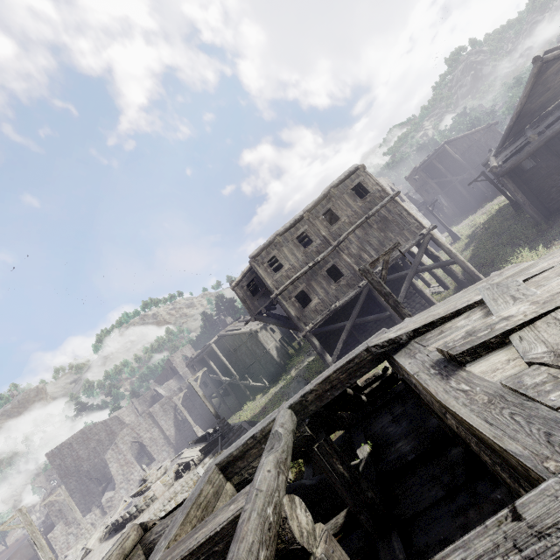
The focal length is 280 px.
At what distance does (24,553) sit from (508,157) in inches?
2596

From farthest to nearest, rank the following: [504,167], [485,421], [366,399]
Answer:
[504,167] > [366,399] > [485,421]

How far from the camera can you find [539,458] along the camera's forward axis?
1.37m

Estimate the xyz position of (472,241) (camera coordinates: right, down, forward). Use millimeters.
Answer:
(18949, -3842, 27625)

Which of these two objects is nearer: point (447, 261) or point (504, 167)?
point (447, 261)

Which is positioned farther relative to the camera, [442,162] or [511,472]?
[442,162]

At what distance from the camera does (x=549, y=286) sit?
3215 mm

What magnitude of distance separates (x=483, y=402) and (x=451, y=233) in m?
35.8

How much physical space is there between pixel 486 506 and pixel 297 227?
14.7m

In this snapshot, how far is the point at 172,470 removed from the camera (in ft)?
62.5

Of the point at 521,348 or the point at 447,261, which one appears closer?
the point at 521,348

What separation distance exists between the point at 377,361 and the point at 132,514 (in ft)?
69.2

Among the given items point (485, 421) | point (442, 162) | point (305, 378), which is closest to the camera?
point (485, 421)

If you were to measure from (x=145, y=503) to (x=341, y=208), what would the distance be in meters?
22.2

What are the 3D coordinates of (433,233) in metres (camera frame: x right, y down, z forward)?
(8.86, -2.70, 16.16)

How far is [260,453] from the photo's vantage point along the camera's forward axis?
5.69m

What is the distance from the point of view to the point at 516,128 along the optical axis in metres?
17.8

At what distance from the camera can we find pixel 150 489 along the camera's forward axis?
18.2 metres

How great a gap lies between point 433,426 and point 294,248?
472 inches

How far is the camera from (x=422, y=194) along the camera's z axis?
45375 mm

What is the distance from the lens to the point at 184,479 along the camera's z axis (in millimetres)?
17562

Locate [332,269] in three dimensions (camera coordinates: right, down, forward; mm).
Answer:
(4393, -849, 23625)

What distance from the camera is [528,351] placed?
6.93ft
